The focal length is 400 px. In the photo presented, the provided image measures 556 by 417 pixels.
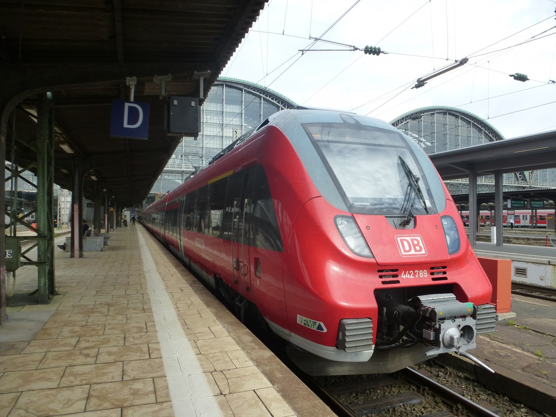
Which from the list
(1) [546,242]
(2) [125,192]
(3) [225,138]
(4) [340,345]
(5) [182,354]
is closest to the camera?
(4) [340,345]

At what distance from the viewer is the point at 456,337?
356 centimetres

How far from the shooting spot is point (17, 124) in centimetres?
946

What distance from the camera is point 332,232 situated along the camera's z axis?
380 centimetres

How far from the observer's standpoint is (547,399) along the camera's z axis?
3898 mm

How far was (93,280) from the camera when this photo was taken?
9.41 m

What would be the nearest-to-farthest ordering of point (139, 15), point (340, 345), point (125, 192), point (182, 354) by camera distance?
point (340, 345) < point (182, 354) < point (139, 15) < point (125, 192)

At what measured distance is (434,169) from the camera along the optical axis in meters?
4.94

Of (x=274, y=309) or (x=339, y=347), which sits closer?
(x=339, y=347)

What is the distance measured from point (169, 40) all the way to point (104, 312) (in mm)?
4198

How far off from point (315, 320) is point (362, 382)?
1340 mm

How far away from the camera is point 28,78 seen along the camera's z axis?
221 inches

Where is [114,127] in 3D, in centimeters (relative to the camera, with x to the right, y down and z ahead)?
(-288, -143, 705)

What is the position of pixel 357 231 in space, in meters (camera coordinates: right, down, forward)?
(0.78, 0.22, 3.92)

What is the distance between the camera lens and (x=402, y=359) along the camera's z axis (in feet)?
13.0

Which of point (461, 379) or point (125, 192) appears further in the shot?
point (125, 192)

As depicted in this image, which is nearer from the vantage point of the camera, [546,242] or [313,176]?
[313,176]

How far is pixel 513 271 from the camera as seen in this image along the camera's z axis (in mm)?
11383

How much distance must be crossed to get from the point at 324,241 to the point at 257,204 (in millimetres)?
1357

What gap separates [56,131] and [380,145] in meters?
9.13

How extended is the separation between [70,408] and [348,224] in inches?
109

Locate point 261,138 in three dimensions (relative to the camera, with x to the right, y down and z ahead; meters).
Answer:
(-0.22, -0.89, 5.10)

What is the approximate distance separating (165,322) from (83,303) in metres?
2.23
